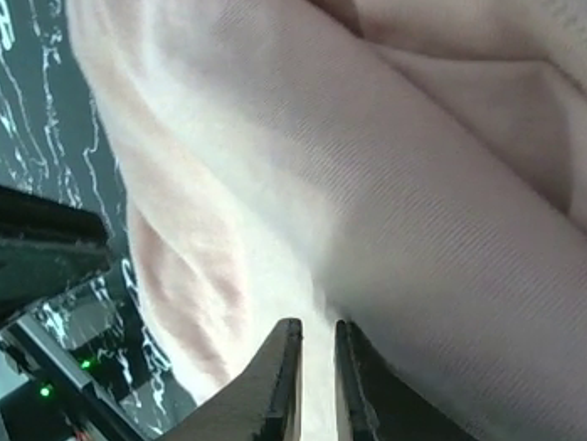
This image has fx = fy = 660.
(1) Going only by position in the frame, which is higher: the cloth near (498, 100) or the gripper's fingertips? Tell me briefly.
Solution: In the frame, the cloth near (498, 100) appears higher than the gripper's fingertips.
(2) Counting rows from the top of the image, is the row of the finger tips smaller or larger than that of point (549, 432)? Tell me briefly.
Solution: The row number is smaller for the finger tips.
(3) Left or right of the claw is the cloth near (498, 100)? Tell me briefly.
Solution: In the photo, the cloth near (498, 100) is found to the right of the gripper.
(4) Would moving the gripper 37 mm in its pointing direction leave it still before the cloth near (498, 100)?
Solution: No
